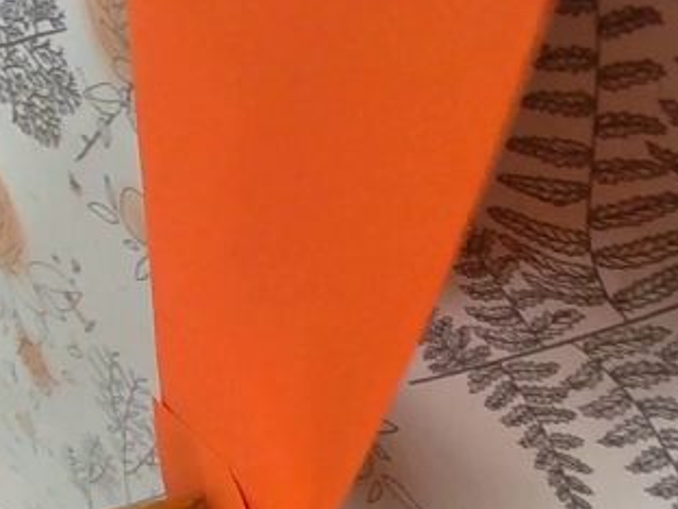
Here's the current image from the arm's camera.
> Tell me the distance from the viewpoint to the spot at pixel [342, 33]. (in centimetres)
9.4cm
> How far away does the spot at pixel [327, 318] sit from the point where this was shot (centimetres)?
10.9cm
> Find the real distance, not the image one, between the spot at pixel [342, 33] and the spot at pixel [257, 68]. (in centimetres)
1.6cm
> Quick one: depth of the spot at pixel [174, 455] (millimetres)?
154mm
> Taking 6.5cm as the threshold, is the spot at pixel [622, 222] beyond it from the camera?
yes
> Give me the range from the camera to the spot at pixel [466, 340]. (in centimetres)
12.0cm
